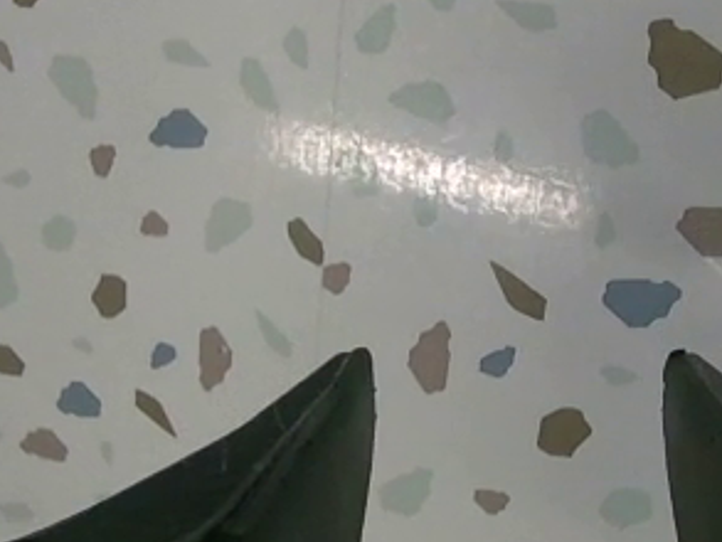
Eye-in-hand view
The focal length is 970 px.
* **more distant: the point at (x=324, y=373) or the point at (x=395, y=402):** The point at (x=395, y=402)
* **farthest of the point at (x=563, y=540) and the point at (x=38, y=259):** The point at (x=38, y=259)
* **the point at (x=141, y=294) camera distance:** 30 cm
* **the point at (x=200, y=77) depth estimate:** 27 cm
* **distance from camera to the point at (x=383, y=358):** 26 cm
